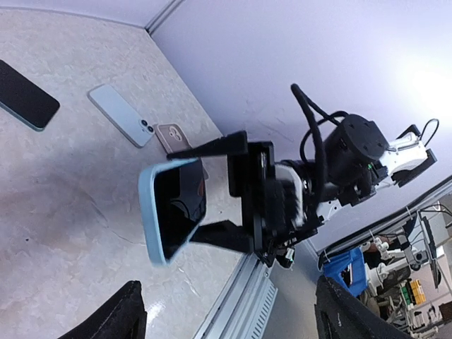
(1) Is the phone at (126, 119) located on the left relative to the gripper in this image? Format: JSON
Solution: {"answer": true}
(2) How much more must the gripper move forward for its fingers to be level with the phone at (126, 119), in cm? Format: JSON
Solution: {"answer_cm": 37.1}
